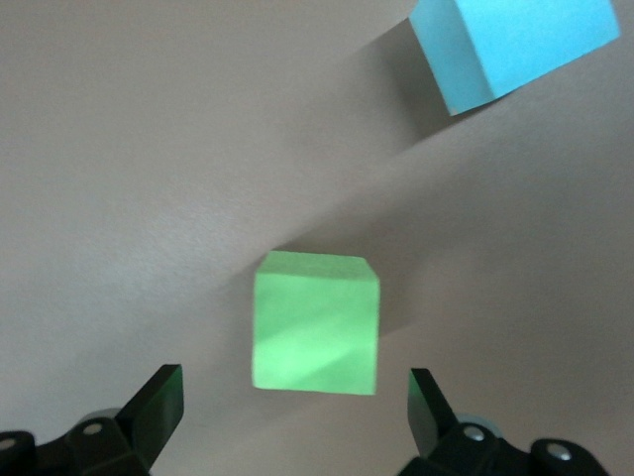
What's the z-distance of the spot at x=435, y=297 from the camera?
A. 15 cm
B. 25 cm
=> B. 25 cm
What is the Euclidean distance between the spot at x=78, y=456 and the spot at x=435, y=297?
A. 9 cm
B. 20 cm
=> B. 20 cm
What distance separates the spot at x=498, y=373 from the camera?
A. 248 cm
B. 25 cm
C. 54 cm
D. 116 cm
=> B. 25 cm
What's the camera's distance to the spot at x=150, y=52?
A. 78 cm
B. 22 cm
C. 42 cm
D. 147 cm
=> B. 22 cm
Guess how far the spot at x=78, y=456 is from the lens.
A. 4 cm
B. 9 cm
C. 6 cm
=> B. 9 cm
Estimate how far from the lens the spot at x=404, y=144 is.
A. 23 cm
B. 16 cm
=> A. 23 cm
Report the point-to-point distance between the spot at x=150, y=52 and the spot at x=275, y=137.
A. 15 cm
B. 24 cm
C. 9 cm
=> C. 9 cm
